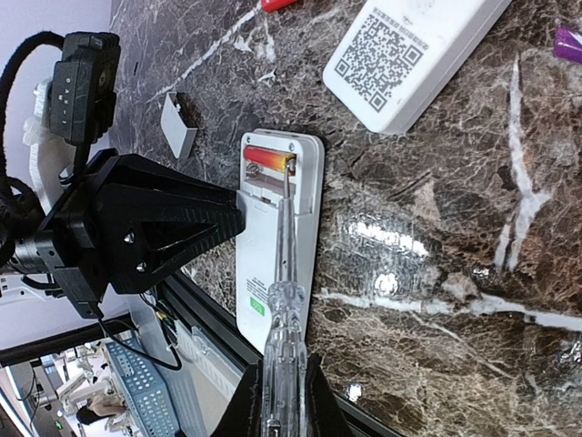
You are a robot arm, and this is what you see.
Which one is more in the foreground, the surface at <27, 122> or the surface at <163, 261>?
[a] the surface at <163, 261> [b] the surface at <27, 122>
[b] the surface at <27, 122>
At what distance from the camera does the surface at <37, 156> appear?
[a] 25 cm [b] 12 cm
[b] 12 cm
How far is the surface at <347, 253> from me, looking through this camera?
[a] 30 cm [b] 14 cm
[b] 14 cm
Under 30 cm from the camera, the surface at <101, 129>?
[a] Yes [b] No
[a] Yes
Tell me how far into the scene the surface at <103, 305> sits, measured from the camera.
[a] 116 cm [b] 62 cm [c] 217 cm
[b] 62 cm
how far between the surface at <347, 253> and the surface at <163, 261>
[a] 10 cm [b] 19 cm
[a] 10 cm
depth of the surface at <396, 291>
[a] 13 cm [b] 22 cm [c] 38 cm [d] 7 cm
[a] 13 cm
